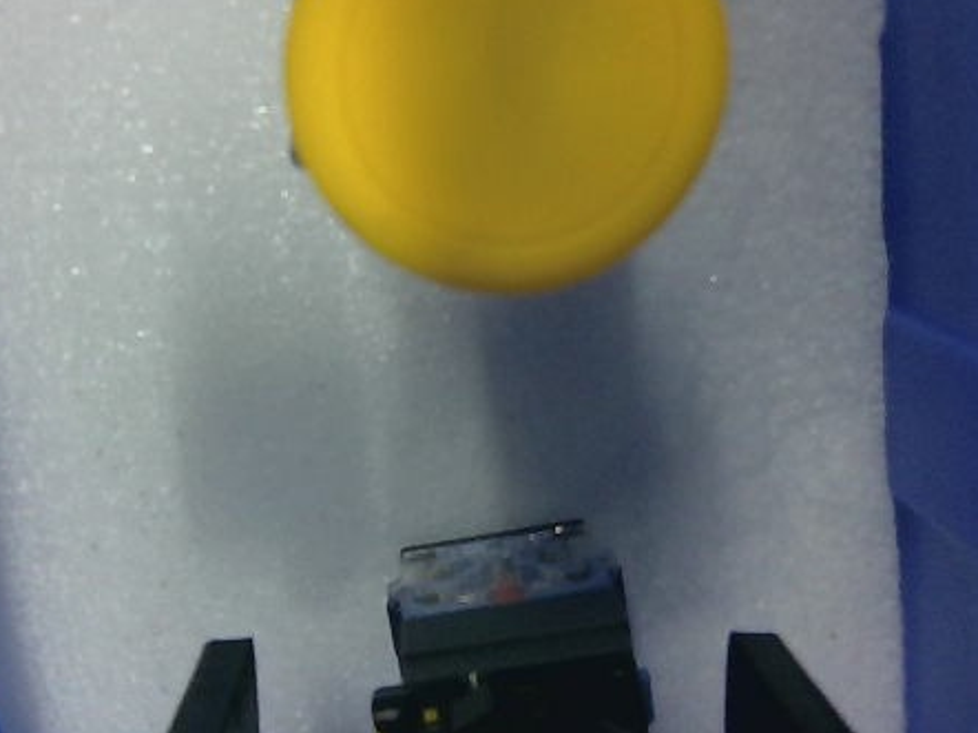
The yellow button @ 505,34 lies at roughly 8 cm from the camera.
In image space, the end effector points at the yellow button @ 505,34 after moving up.
